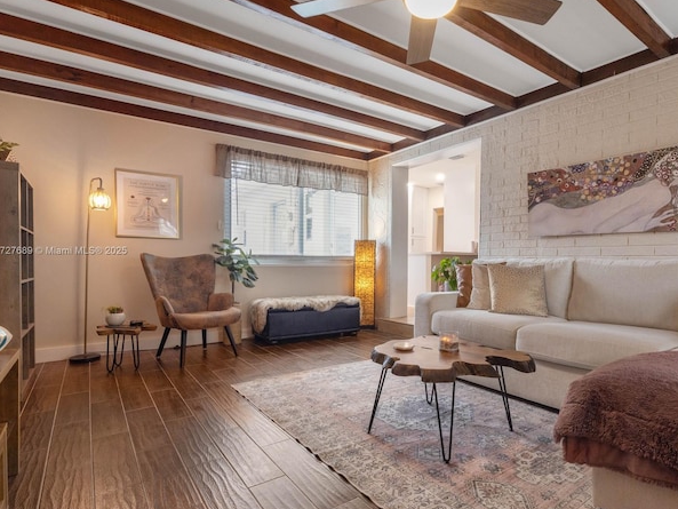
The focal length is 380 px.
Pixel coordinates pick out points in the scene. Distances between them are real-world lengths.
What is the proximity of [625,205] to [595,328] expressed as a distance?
115cm

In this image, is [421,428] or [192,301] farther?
[192,301]

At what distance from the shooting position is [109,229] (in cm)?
395

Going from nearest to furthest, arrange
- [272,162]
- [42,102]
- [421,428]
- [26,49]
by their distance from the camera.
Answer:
[421,428] → [26,49] → [42,102] → [272,162]

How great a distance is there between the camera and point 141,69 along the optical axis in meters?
3.00

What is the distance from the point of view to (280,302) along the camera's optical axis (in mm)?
4433

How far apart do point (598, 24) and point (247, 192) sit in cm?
375

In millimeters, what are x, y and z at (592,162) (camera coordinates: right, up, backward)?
(2098, 755, -3095)

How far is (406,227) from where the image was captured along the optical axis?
211 inches

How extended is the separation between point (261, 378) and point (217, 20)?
2.66 meters

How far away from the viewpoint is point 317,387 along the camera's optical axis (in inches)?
114

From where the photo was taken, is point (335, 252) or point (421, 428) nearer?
point (421, 428)

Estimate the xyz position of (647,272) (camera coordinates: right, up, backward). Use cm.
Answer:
(214, -13, -259)

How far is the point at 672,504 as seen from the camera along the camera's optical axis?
1.24 meters

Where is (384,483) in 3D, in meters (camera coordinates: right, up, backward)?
(0.20, -0.99, -1.65)

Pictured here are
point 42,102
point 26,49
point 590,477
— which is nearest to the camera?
point 590,477

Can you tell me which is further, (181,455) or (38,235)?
(38,235)

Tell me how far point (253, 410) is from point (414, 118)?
348 centimetres

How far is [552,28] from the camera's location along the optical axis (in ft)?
8.49

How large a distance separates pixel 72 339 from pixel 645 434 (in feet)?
14.4

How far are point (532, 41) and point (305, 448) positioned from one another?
3.11 metres

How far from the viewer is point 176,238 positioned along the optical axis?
428cm

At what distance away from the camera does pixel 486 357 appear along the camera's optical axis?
206 cm
